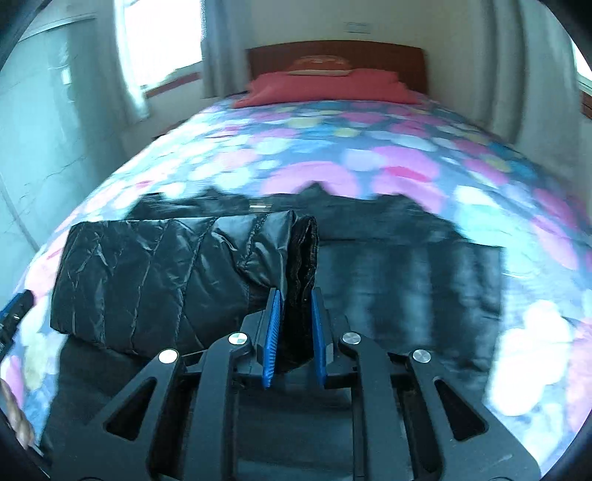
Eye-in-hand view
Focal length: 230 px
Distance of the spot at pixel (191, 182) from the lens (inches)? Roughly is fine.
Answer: Approximately 16 in
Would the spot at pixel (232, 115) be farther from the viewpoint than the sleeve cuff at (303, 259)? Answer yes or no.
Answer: Yes
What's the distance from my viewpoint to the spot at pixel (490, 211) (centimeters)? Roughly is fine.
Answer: Approximately 27 cm
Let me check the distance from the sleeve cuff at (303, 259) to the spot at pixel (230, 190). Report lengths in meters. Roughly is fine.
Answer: Approximately 0.29 m
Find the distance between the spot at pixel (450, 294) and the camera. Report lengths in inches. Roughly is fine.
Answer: Approximately 6 in
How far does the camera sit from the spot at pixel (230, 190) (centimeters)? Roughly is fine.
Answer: Approximately 37 cm
